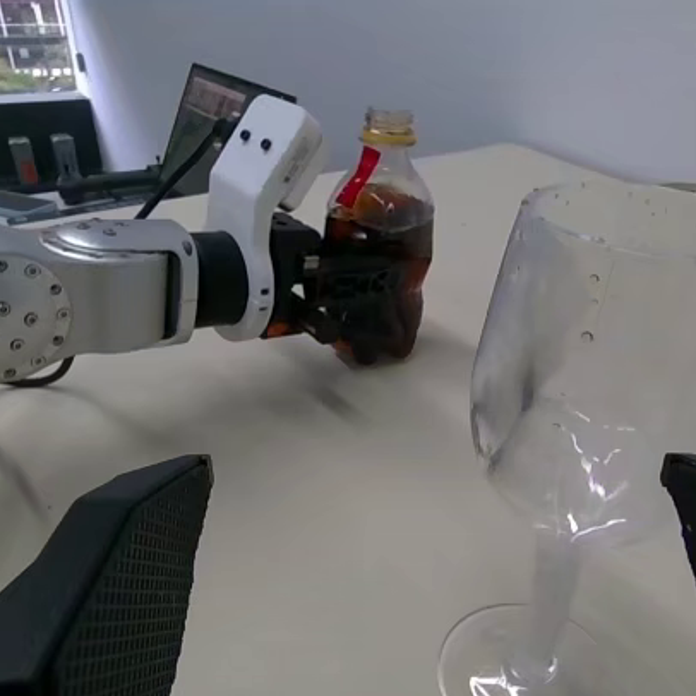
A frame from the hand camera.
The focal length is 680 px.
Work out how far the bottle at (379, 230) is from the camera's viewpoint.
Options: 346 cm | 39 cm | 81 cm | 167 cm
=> 39 cm
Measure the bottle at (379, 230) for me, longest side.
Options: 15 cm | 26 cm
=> 15 cm
